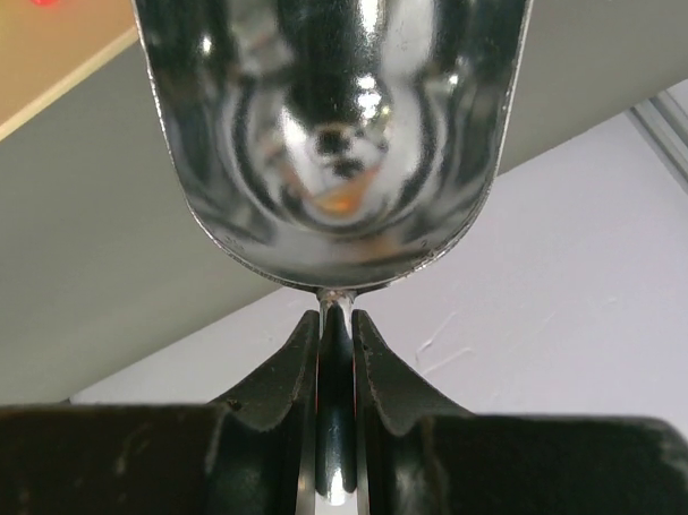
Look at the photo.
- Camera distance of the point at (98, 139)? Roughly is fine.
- 17cm
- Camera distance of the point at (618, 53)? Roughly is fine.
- 30cm
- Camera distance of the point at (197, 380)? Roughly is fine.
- 49cm
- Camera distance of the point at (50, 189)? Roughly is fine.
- 18cm
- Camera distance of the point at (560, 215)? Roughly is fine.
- 46cm
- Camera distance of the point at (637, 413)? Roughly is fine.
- 41cm
